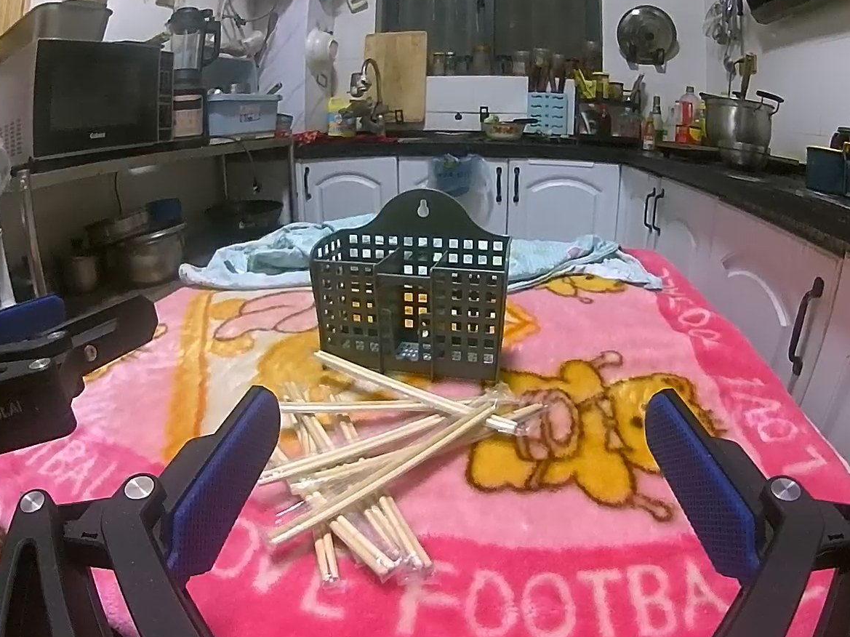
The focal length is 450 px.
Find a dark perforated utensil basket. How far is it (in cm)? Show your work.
Location: (416, 262)
Edges: (401, 371), (414, 189)
Span in pixels = √((414 − 401)² + (371 − 189)²) = 182 px
Physical span ≈ 17.5 cm
Distance = focal length × physical span ÷ span in pixels = 450 × 17.5 ÷ 182 = 43.3 cm
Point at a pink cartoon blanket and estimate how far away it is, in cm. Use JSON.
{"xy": [574, 590], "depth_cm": 18.7}
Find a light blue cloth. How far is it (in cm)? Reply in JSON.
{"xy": [267, 262], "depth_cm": 67.5}
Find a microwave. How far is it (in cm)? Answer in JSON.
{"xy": [125, 98], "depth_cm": 78.3}
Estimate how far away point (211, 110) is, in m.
1.20
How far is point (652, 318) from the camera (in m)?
0.52
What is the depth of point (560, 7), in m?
1.95
